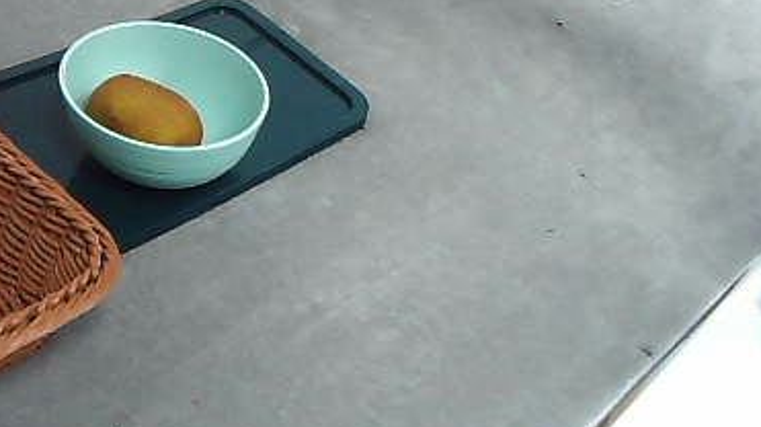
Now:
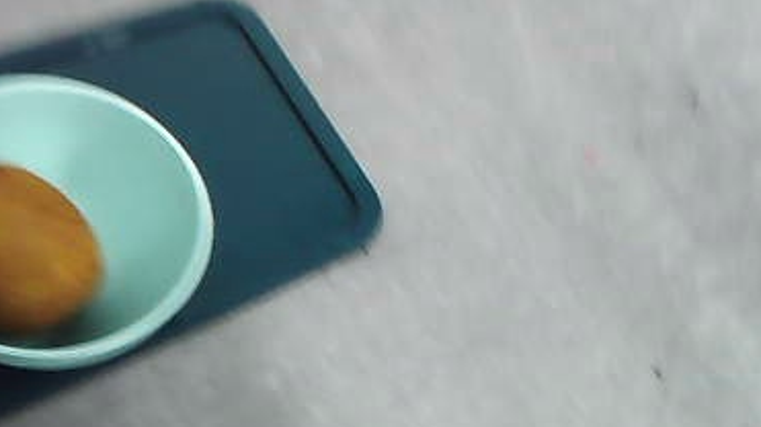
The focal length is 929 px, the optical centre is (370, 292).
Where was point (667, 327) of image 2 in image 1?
[582, 149]
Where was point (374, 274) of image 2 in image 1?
[372, 139]
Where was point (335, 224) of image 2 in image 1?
[338, 114]
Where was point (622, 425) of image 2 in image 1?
[568, 204]
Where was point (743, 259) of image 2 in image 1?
[622, 108]
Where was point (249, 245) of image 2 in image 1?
[285, 129]
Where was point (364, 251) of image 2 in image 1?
[361, 127]
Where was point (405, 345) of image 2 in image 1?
[407, 174]
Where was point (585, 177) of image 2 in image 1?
[499, 74]
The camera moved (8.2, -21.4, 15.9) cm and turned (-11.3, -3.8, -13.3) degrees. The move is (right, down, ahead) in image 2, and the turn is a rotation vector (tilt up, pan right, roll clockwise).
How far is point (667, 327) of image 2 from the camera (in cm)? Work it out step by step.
Same point in image 1: (582, 149)
Lens distortion: small
Corrected for the turn = (582, 149) rotated by (11.3, 3.8, 13.3) degrees = (711, 15)
Disparity in y = 15 − 327 = -312 px
Pixels from centre = 15 − 292 = -277 px
Depth = (focal length × move down − pixels from centre × move ahead) ÷ disparity = (929 × (-21.4) − (-277) × 15.9) ÷ (-312) = (-19880.6 − (-4404.3)) ÷ (-312) = -15476.3 ÷ (-312) = 49.6 cm
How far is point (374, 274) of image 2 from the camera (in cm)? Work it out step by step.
Same point in image 1: (372, 139)
Lens distortion: small
Corrected for the turn = (372, 139) rotated by (11.3, 3.8, 13.3) degrees = (494, -45)
Disparity in y = -45 − 274 = -319 px
Pixels from centre = -45 − 292 = -337 px
Depth = (focal length × move down − pixels from centre × move ahead) ÷ disparity = (929 × (-21.4) − (-337) × 15.9) ÷ (-319) = (-19880.6 − (-5358.3)) ÷ (-319) = -14522.3 ÷ (-319) = 45.5 cm
